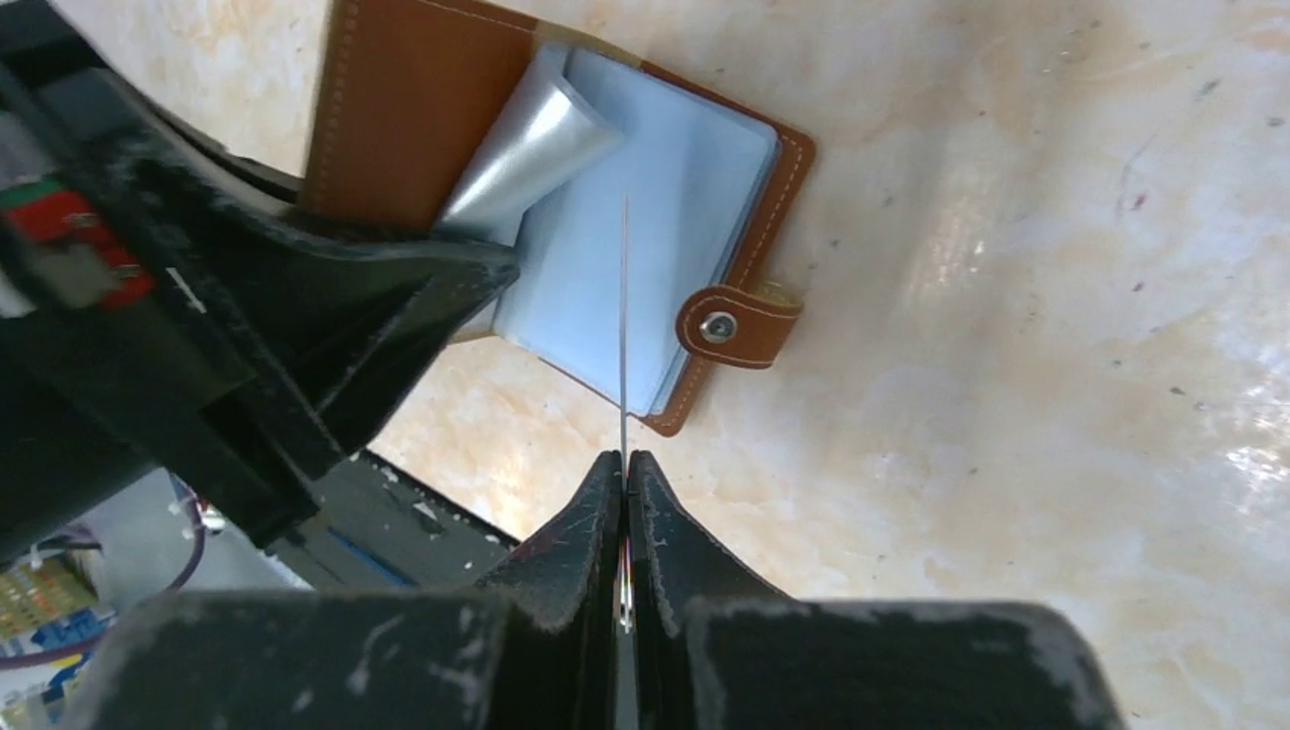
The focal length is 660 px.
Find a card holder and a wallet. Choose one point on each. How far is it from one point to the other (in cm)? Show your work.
Card holder: at (428, 57), depth ≈ 14.9 cm
Wallet: at (508, 136), depth ≈ 17.2 cm
Gap across the image ≈ 1.7 cm
Depth gap = 17.2 - 14.9 = 2.3 cm
Total distance = sqrt(gap across the image^2 + depth gap^2) = sqrt(1.7^2 + 2.3^2) = 2.9 cm
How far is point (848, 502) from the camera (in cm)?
19.9
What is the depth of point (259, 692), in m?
0.030
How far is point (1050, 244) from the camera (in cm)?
15.4
